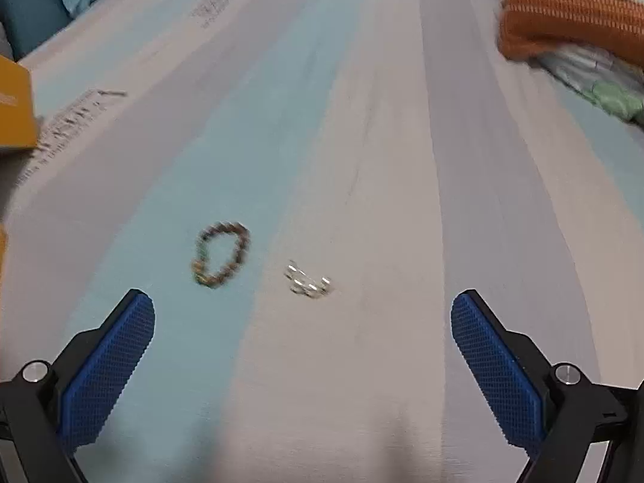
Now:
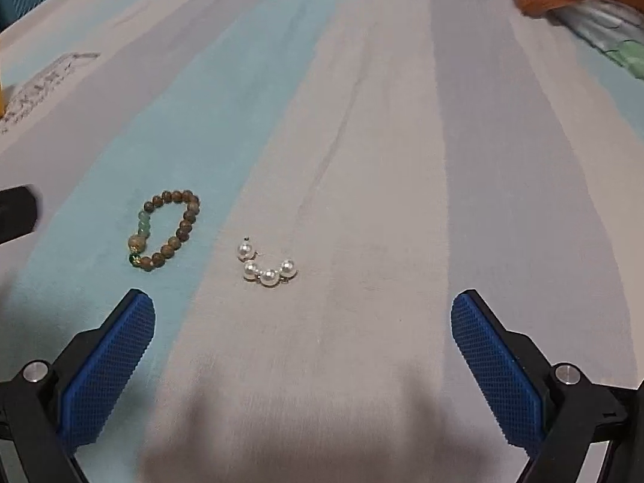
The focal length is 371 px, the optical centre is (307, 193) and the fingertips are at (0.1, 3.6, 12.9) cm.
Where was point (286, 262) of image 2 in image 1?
[325, 278]
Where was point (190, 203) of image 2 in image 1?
[240, 233]
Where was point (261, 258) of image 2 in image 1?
[304, 275]
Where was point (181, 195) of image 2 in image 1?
[231, 226]
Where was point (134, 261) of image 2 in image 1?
[199, 279]
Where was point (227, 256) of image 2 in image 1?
[276, 274]
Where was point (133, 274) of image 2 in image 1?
[199, 290]
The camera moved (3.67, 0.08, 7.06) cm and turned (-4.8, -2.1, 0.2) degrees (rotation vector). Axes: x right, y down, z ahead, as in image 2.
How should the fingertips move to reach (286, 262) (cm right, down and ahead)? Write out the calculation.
Match in image 1: (325, 278)
Lens distortion: small
Corrected for the turn = (325, 278) rotated by (4.8, 2.1, -0.2) degrees = (339, 246)
Disparity in x = 339 - 286 = 53 px
Pixels from centre = 339 - 307 = 32 px
Depth = (focal length * move right - pixels from centre * move ahead) / disparity = (371 * 3.67 - 32 * 7.06) / 53 = (1361.57 - 225.92) / 53 = 1135.65 / 53 = 21.4 cm
Right of the camera = (x - centre x) * depth / focal length = (286 - 307) * 21.4 / 371 = -1.2 cm
Down from the camera = (y - centre y) * depth / focal length = (262 - 193) * 21.4 / 371 = 4.0 cm
Offset = (right, down, depth) - fingertips = (-1.2, 4.0, 21.4) - (0.1, 3.6, 12.9) = (-1.3, 0.4, 8.5) cm
Between the fingers? no
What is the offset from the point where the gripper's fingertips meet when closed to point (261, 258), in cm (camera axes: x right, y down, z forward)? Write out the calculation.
Match in image 1: (304, 275)
Lens distortion: small
Corrected for the turn = (304, 275) rotated by (4.8, 2.1, -0.2) degrees = (318, 243)
Disparity in x = 318 - 261 = 57 px
Pixels from centre = 318 - 307 = 11 px
Depth = (focal length * move right - pixels from centre * move ahead) / disparity = (371 * 3.67 - 11 * 7.06) / 57 = (1361.57 - 77.66) / 57 = 1283.91 / 57 = 22.5 cm
Right of the camera = (x - centre x) * depth / focal length = (261 - 307) * 22.5 / 371 = -2.8 cm
Down from the camera = (y - centre y) * depth / focal length = (258 - 193) * 22.5 / 371 = 3.9 cm
Offset = (right, down, depth) - fingertips = (-2.8, 3.9, 22.5) - (0.1, 3.6, 12.9) = (-2.9, 0.3, 9.6) cm
Between the fingers? no
